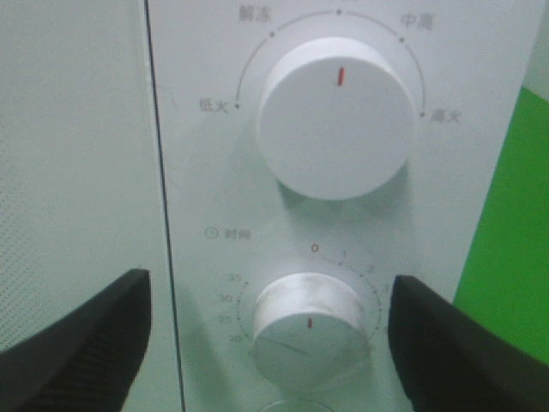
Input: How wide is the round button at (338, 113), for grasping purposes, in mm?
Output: 36 millimetres
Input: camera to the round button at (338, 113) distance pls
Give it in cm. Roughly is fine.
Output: 10 centimetres
